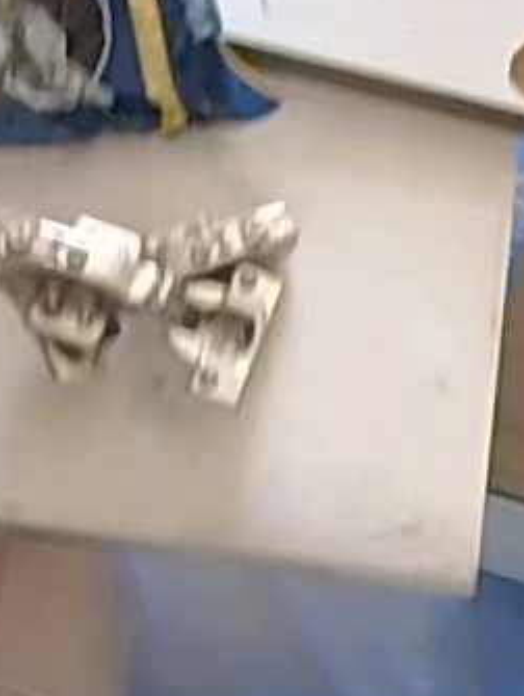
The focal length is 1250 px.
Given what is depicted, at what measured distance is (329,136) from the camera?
1.813ft

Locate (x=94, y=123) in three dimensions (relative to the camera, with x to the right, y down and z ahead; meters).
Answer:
(-0.074, -0.100, 0.556)

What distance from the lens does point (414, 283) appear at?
527 mm

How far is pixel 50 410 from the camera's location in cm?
50.0

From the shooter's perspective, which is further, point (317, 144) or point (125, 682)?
point (125, 682)

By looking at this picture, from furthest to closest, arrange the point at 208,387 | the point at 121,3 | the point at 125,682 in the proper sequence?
the point at 125,682 > the point at 121,3 > the point at 208,387

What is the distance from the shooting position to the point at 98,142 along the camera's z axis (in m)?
0.56

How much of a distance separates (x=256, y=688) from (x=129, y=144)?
79.6 cm

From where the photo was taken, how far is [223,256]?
517mm

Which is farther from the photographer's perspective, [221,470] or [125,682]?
[125,682]

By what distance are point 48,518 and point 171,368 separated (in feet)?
0.25

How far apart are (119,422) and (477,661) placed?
0.81 metres

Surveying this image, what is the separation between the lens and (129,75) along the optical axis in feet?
1.78

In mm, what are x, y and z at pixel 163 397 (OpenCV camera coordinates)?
(-39, 19, 504)

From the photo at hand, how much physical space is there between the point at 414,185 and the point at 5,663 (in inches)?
34.04

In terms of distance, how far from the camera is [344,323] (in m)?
0.52

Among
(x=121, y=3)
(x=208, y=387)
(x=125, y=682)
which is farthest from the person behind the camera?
(x=125, y=682)

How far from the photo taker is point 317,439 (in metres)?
0.51

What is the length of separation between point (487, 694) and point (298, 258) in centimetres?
80.3

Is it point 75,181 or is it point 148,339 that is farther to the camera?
point 75,181

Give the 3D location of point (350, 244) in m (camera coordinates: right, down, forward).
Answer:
(0.038, -0.045, 0.534)

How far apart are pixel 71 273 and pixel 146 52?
0.11 meters

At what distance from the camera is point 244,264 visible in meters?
0.52
